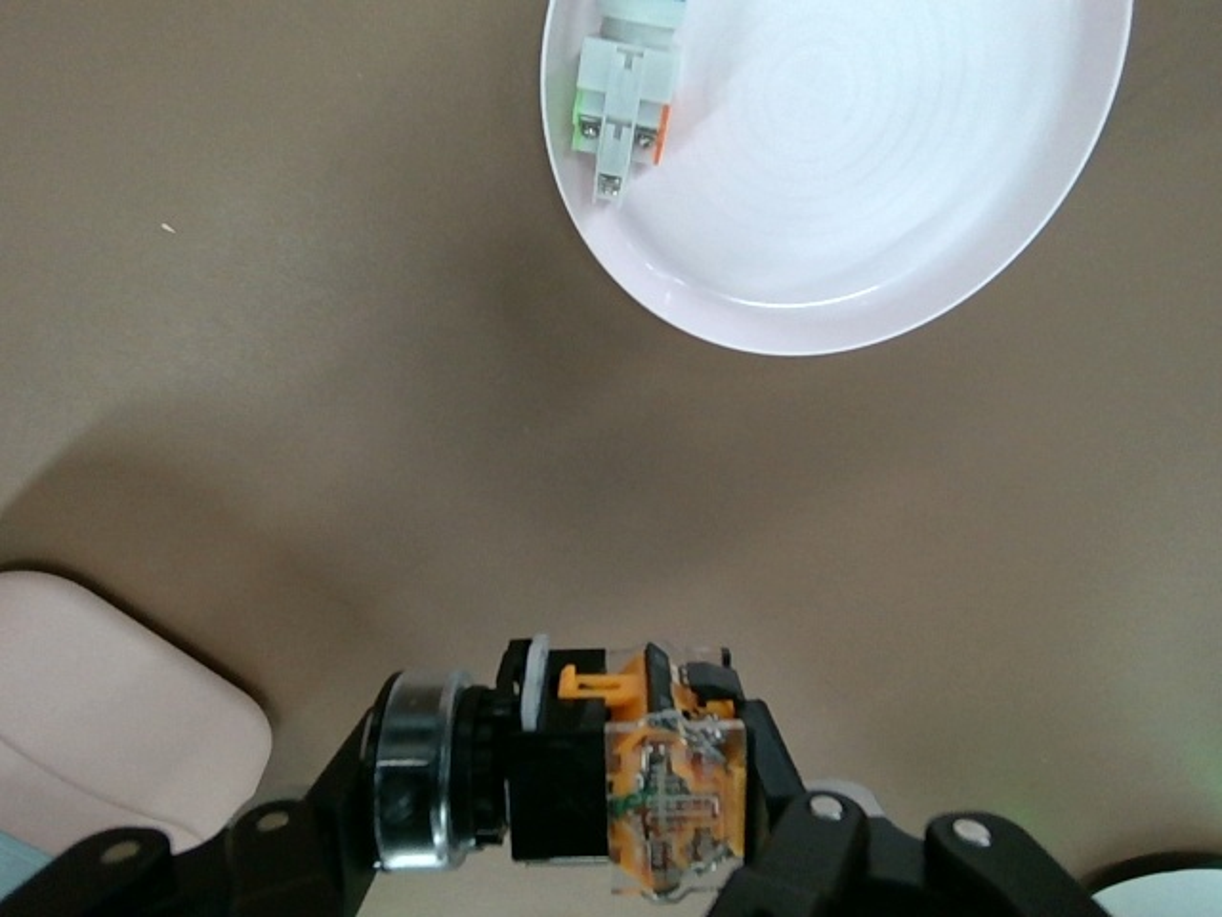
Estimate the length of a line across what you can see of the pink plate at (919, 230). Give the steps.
Real size ≈ 17.9 cm
Edge pixels: (556, 178), (1075, 178)
Apparent size = 1075 - 556 = 519 px
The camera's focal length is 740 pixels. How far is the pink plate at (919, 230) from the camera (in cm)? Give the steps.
Depth = focal length · real size / apparent size = 740 · 17.9 / 519 = 25.5 cm
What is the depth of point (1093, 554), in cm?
36.1
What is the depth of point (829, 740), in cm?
45.6
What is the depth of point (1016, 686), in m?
0.418
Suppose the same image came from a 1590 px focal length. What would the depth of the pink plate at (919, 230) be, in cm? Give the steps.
Depth = focal length · real size / apparent size = 1590 · 17.9 / 519 = 54.8 cm
